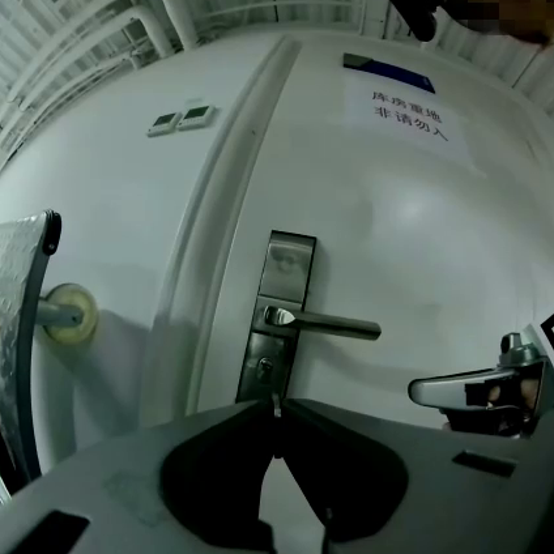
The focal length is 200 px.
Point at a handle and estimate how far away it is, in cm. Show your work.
Position in the image: (277, 316)
Endpoints: (263, 314), (381, 333)
Span in the image = √((381 - 263)² + (333 - 314)²) = 120 px
Actual span ≈ 13.4 cm
Depth = focal length · actual span / span in the image = 200 · 13.4 / 120 = 22.3 cm
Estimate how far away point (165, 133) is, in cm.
39.4
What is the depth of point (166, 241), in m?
0.344
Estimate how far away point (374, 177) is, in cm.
28.5
